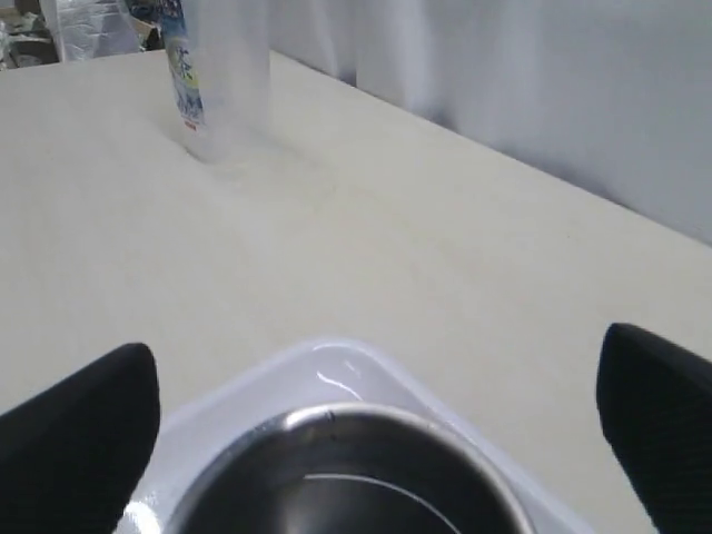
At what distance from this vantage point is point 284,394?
0.806 ft

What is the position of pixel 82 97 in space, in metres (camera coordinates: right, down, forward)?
(-0.263, -0.142, 0.535)

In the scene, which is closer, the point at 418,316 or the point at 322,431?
the point at 322,431

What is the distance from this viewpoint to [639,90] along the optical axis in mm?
382

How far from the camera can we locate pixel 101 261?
313 mm

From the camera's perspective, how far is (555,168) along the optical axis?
450 mm

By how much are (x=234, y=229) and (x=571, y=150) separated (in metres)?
0.27

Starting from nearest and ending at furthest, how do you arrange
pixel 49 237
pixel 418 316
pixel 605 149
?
pixel 418 316, pixel 49 237, pixel 605 149

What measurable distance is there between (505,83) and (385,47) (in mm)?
138

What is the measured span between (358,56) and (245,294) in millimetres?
365

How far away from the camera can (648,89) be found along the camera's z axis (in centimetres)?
37.7

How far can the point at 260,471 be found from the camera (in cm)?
12.7

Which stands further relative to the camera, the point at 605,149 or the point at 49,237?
the point at 605,149

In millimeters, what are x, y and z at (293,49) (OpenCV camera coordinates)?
(-75, -236, 667)

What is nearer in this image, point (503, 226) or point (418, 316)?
point (418, 316)

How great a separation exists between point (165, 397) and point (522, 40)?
36.6cm

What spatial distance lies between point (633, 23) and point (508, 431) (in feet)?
0.96

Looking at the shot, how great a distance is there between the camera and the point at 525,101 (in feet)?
1.47

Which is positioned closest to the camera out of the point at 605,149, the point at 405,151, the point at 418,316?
the point at 418,316

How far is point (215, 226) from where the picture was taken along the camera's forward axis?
0.35m

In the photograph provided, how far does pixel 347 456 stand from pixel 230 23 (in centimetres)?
31.8

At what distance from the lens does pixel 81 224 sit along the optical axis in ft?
1.14

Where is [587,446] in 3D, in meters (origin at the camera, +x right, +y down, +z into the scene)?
(0.095, 0.083, 0.226)
